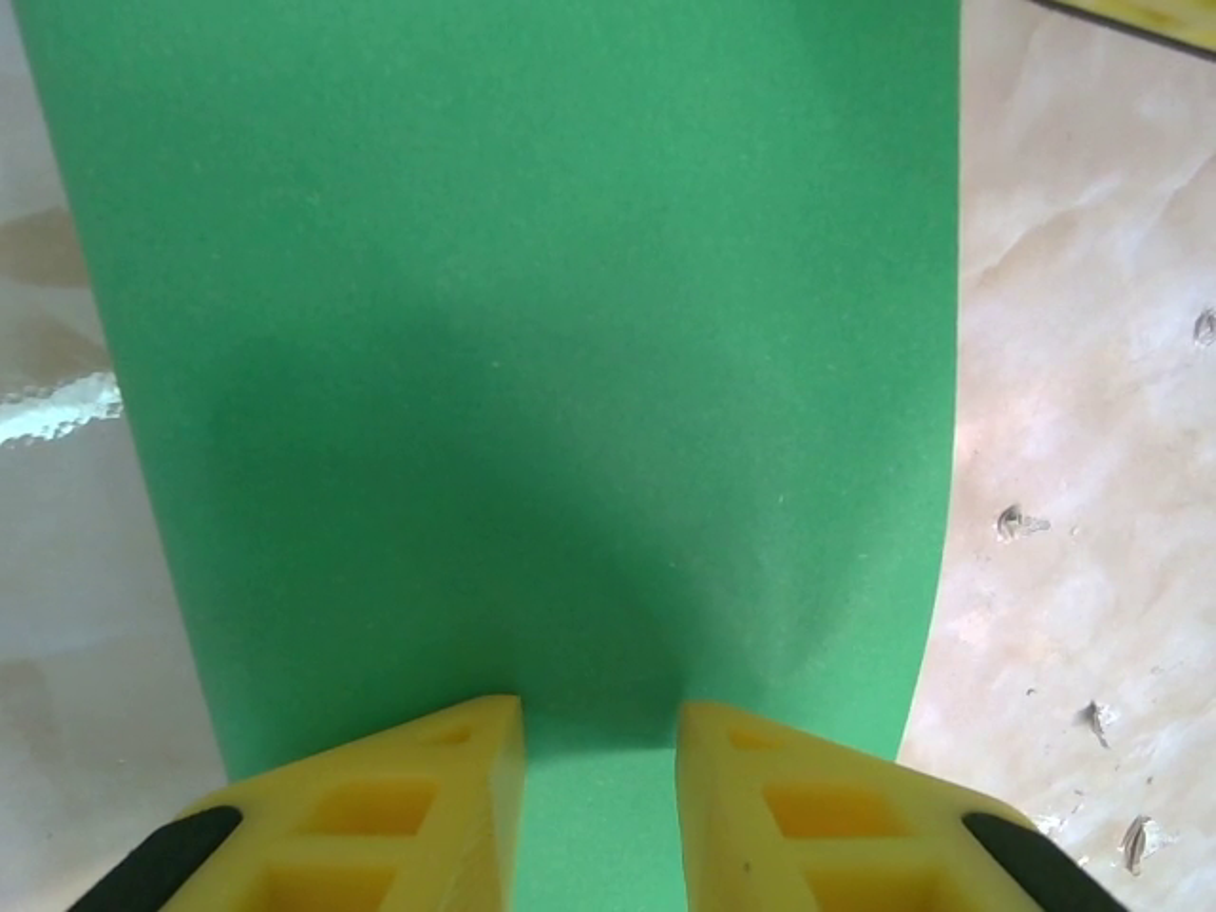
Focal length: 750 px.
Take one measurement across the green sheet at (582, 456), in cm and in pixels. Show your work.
Physical span ≈ 11.3 cm
Opposite edges: (141, 456), (949, 456)
Span in the image = 949 - 141 = 808 px
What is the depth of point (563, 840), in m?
0.111
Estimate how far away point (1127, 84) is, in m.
0.115
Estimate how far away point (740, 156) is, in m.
0.095
